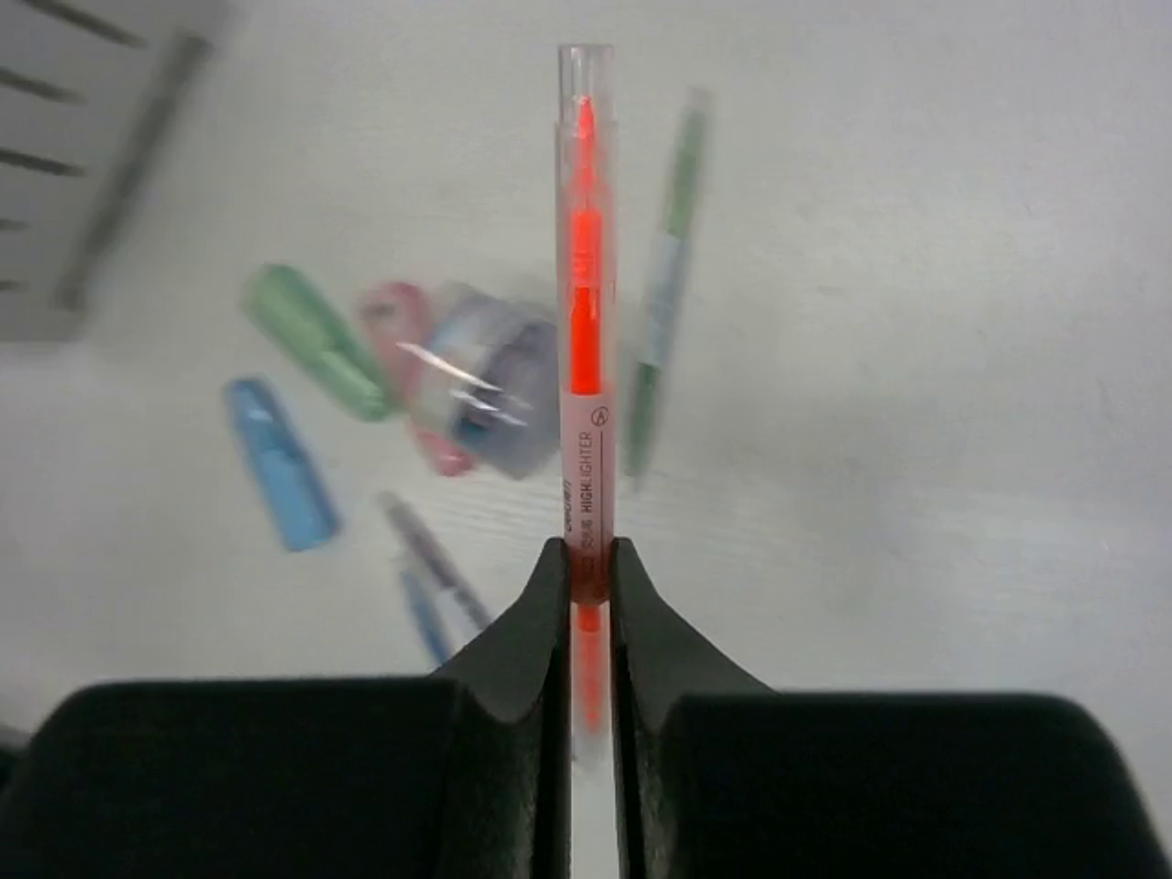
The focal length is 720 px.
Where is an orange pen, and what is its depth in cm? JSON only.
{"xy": [583, 119], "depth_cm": 11.4}
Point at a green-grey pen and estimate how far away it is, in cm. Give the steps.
Pixel: (669, 260)
Opposite edges: (633, 476), (698, 90)
Size in the image = sqrt((698 - 633)**2 + (476 - 90)**2) = 391 px
Real size ~ 14.7 cm
Distance = focal length * real size / size in the image = 720 * 14.7 / 391 = 27.1 cm
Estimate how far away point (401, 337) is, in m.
0.30
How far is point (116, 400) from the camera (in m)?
0.36
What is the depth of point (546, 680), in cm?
8.0
